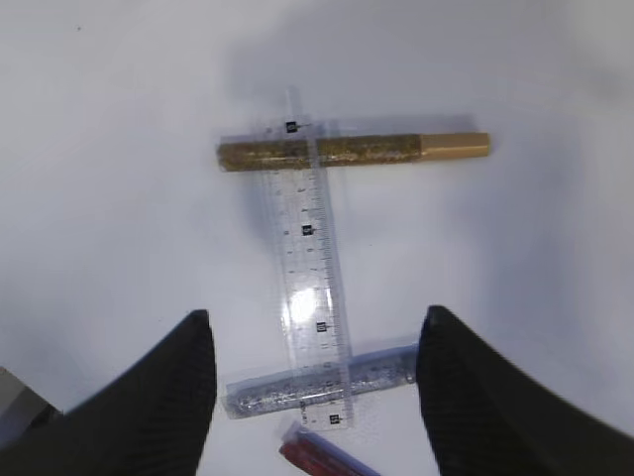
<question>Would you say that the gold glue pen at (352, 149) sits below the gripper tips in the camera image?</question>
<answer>No.</answer>
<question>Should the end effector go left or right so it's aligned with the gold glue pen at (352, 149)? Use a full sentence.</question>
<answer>To bring the tool in line with the gold glue pen at (352, 149), nudge it right.</answer>
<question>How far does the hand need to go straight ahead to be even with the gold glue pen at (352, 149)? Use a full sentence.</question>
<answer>Along where the gripper points, the separation between its tips and the gold glue pen at (352, 149) is 0.125 m.</answer>
